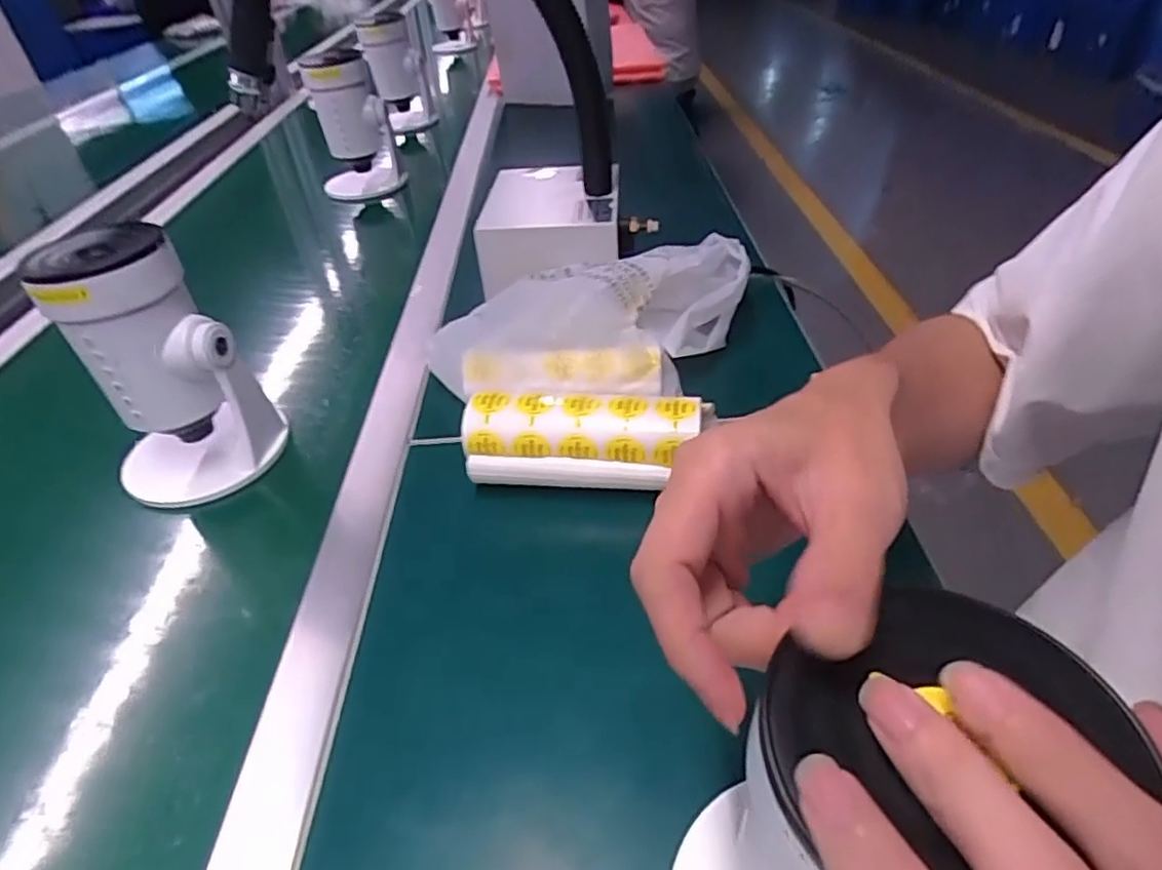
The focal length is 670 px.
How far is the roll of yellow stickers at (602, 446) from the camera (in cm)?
47.5
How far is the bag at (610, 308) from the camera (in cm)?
58.1
